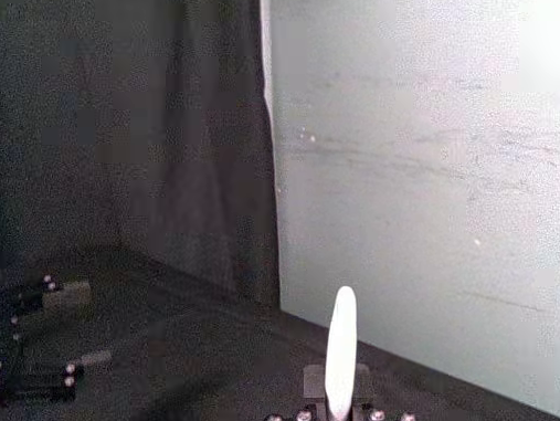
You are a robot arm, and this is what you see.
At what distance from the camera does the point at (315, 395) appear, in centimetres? approx. 14.2 cm
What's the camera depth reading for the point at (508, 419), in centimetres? approx. 35.9 cm
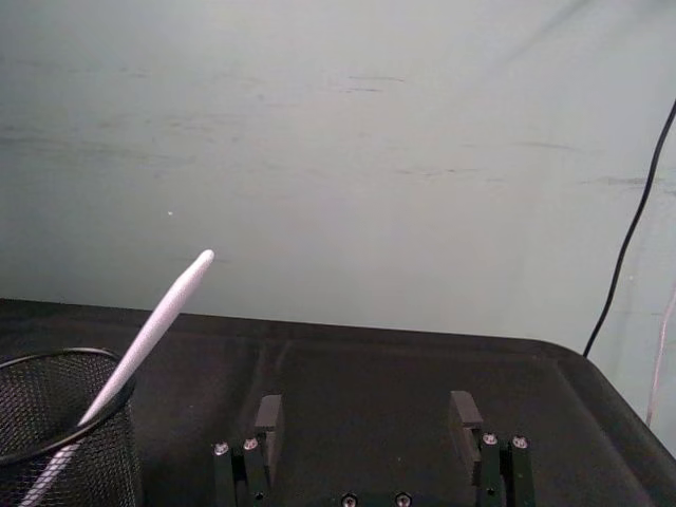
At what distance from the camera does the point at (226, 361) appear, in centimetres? approx. 40.7 cm
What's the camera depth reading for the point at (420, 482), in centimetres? approx. 29.5 cm
